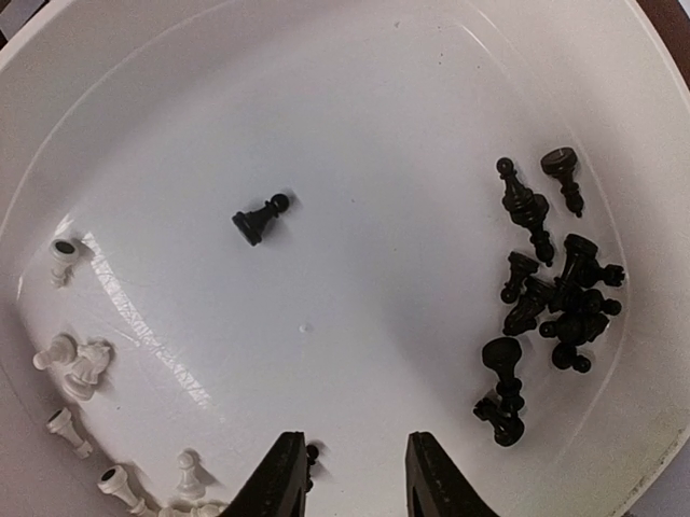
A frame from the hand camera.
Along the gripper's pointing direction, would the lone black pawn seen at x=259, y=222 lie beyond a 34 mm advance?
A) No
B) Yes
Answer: B
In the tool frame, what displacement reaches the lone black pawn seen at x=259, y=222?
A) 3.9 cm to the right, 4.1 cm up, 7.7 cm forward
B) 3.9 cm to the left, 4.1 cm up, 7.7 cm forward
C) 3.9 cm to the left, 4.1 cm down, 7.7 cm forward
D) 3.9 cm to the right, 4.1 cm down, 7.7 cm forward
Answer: B
